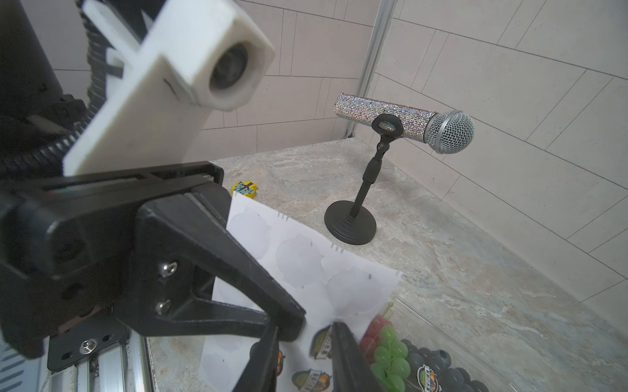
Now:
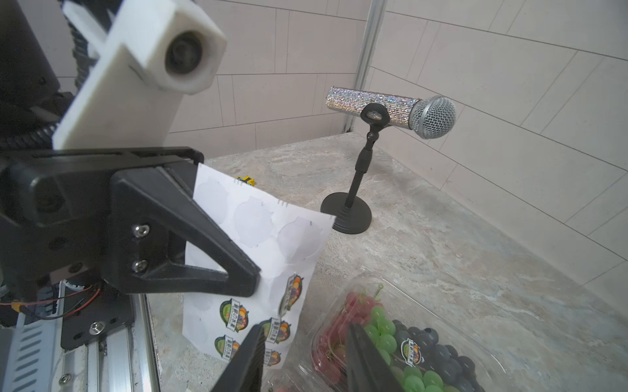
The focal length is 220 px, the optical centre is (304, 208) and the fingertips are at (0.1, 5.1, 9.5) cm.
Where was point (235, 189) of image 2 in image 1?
[278, 224]
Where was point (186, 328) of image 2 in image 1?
[204, 368]
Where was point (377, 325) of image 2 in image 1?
[388, 346]
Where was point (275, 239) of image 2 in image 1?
[324, 286]
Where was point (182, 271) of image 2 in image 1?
[209, 309]
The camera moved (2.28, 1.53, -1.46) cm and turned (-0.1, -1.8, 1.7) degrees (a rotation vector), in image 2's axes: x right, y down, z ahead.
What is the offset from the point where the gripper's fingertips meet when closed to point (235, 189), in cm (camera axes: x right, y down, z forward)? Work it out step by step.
Match in image 1: (278, 224)
Lens distortion: small
Without the rotation = (278, 224) rotated by (0.1, 1.8, -1.7) degrees = (285, 224)
Parallax in x = 285 - 235 = 50 px
Pixels from centre = 285 - 304 = -19 px
Depth = (focal length × move right - pixels from centre × move ahead) / parallax = (220 × 2.28 - (-19) × (-1.46)) / 50 = (501.6 - 27.74) / 50 = 473.86 / 50 = 9.5 cm
Right of the camera = (x - centre x) × depth / focal length = (235 - 304) × 9.5 / 220 = -3.0 cm
Down from the camera = (y - centre y) × depth / focal length = (189 - 208) × 9.5 / 220 = -0.8 cm
Offset = (right, down, depth) - fingertips = (-3.0, -0.8, 9.5) - (0.1, 5.1, 9.5) = (-3.1, -5.9, 0.0) cm
If I closed now, would that point be between the fingertips? no
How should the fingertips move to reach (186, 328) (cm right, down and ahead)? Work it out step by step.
Match in image 1: (204, 368)
Lens distortion: small
Without the rotation = (204, 368) rotated by (0.1, 1.8, -1.7) degrees = (217, 368)
Parallax in y = 368 - 328 = 40 px
Pixels from centre = 368 - 208 = 160 px
Depth = (focal length × move down - pixels from centre × move ahead) / parallax = (220 × 1.53 - 160 × (-1.46)) / 40 = (336.6 - (-233.6)) / 40 = 570.2 / 40 = 14.3 cm
Right of the camera ≈ -7.7 cm
Down from the camera ≈ 7.3 cm
Offset = (right, down, depth) - fingertips = (-7.7, 7.3, 14.3) - (0.1, 5.1, 9.5) = (-7.8, 2.2, 4.8) cm
If I closed now, would that point be between the fingertips? no
